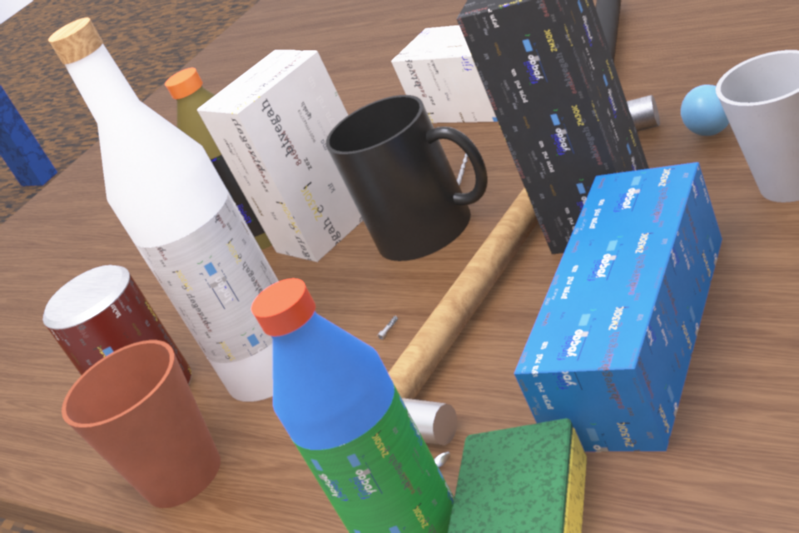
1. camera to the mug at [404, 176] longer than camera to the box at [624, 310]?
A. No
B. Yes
B
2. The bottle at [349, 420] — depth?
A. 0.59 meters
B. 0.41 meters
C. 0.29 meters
A
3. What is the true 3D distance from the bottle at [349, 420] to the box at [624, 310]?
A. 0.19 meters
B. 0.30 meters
A
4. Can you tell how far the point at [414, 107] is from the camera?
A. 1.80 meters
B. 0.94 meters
B
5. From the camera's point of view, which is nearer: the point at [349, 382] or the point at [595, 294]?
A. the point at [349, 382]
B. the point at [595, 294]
A
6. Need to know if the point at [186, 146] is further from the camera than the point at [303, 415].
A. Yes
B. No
A
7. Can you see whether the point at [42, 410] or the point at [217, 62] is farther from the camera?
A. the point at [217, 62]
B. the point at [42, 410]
A
